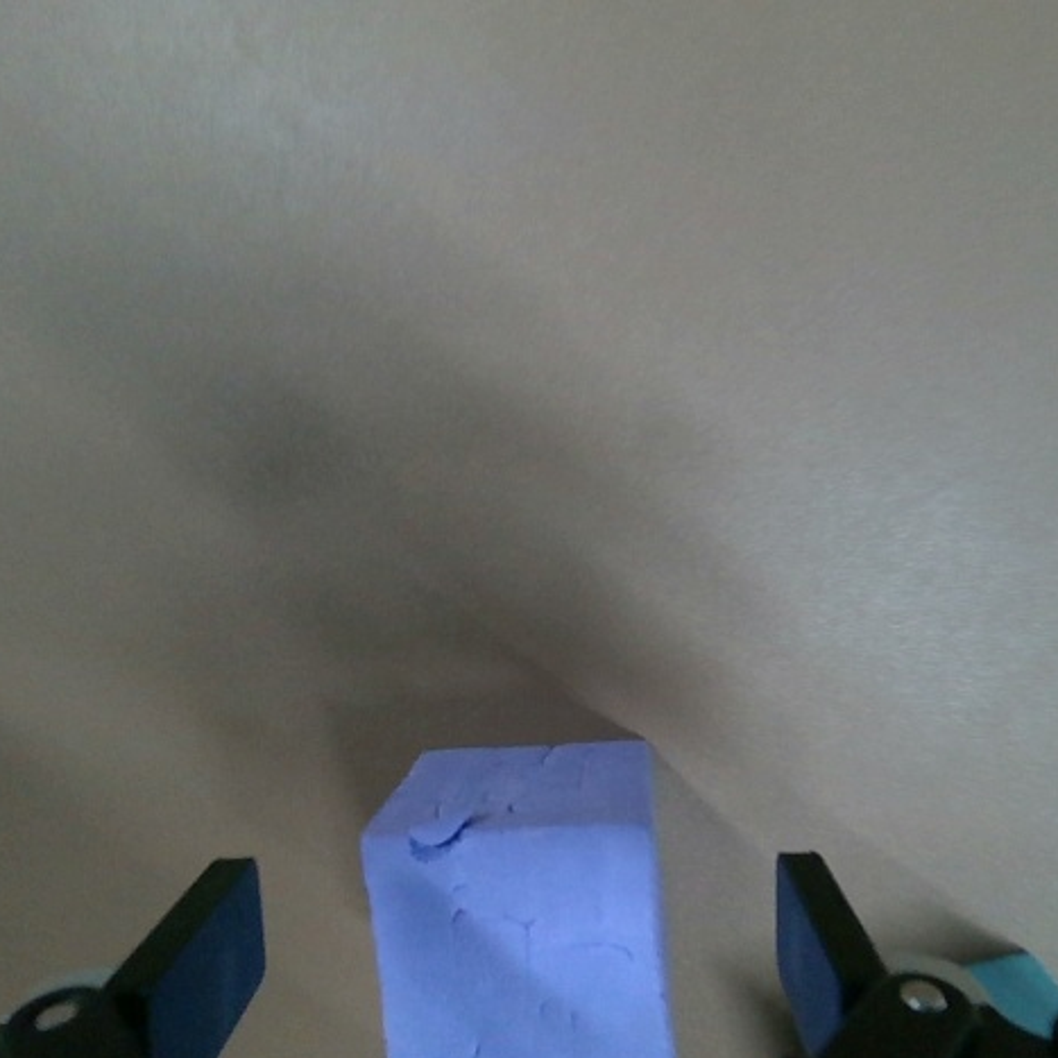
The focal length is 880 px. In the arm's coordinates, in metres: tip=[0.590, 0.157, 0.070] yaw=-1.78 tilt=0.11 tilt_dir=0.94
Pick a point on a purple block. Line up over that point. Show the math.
Purple block: at (510, 859)
Where the gripper would land: (523, 859)
Error right in the image ≈ -0.003 m
Error up in the image ≈ 0.000 m
Image right, in the arm's axes = (cos(yaw), sin(yaw)) = (cos(-1.78), sin(-1.78)) = (-0.208, -0.978)
Image up, in the arm's axes = (-sin(yaw), cos(yaw)) = (0.978, -0.208)
Move = error right · image right + error up · image up = -0.003 · (-0.208, -0.978) + 0.000 · (0.978, -0.208) = (0.001, 0.003) m
Goal = tip + move = (0.590, 0.157) + (0.001, 0.003) = (0.591, 0.160) m
Length of the move = √(0.001² + 0.003²) = 0.003 m
Lined up before the move (within 0.02 m)? 0.003 < 0.02, so yes
